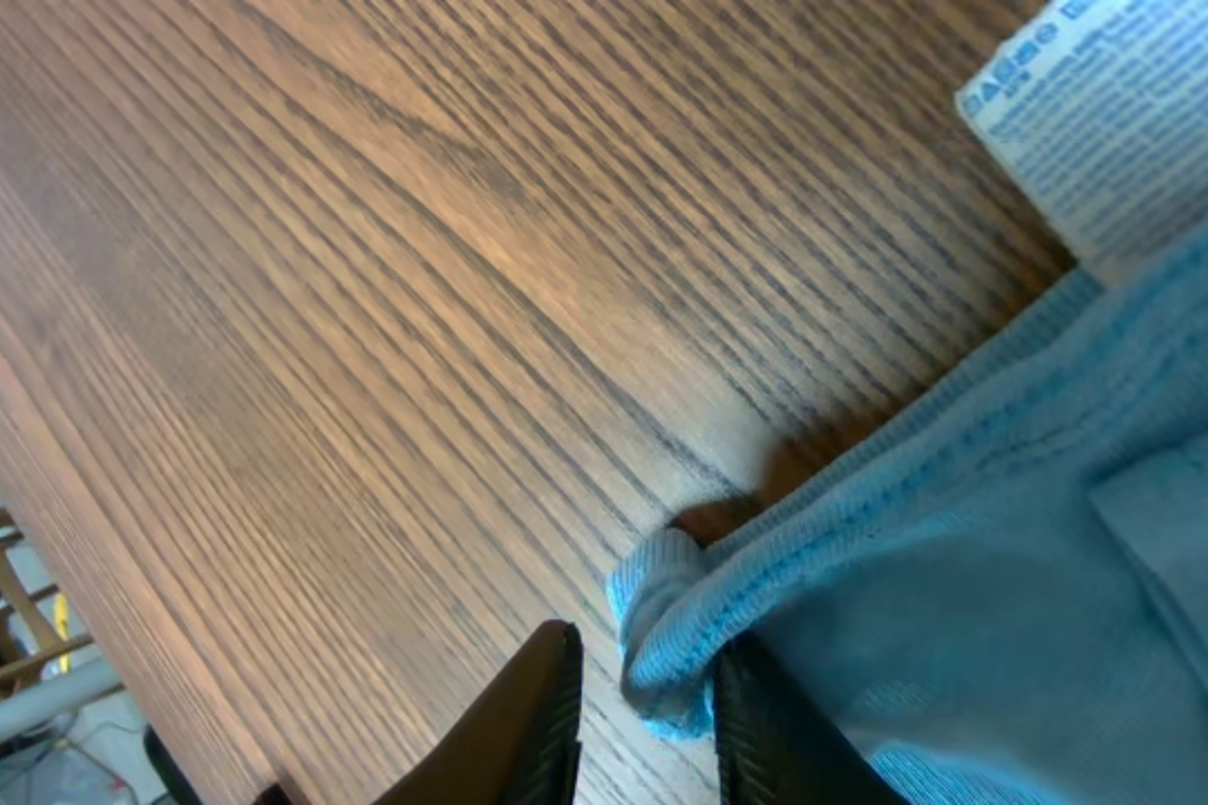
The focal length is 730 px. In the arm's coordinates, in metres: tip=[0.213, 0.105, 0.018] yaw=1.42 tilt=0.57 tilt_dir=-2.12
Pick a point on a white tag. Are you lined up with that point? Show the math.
White tag: at (1146, 103)
Where the gripper would land: (664, 644)
Error right in the image ≈ 0.046 m
Error up in the image ≈ 0.068 m
Image right, in the arm's axes = (cos(yaw), sin(yaw)) = (cos(1.42), sin(1.42)) = (0.150, 0.989)
Image up, in the arm's axes = (-sin(yaw), cos(yaw)) = (-0.989, 0.150)
Move = error right · image right + error up · image up = 0.046 · (0.150, 0.989) + 0.068 · (-0.989, 0.150) = (-0.060, 0.056) m
New position = tip + move = (0.213, 0.105) + (-0.060, 0.056) = (0.153, 0.161) m
Distance to move = √((-0.060)² + 0.056²) = 0.082 m
Lined up (within 0.02 m)? 0.082 ≥ 0.02, so no
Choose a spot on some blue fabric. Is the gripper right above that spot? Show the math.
Blue fabric: at (1050, 591)
Where the gripper would land: (664, 644)
Error right in the image ≈ 0.045 m
Error up in the image ≈ 0.012 m
Image right, in the arm's axes = (cos(yaw), sin(yaw)) = (cos(1.42), sin(1.42)) = (0.150, 0.989)
Image up, in the arm's axes = (-sin(yaw), cos(yaw)) = (-0.989, 0.150)
Move = error right · image right + error up · image up = 0.045 · (0.150, 0.989) + 0.012 · (-0.989, 0.150) = (-0.005, 0.046) m
New position = tip + move = (0.213, 0.105) + (-0.005, 0.046) = (0.208, 0.151) m
Distance to move = √((-0.005)² + 0.046²) = 0.046 m
Lined up (within 0.02 m)? 0.046 ≥ 0.02, so no
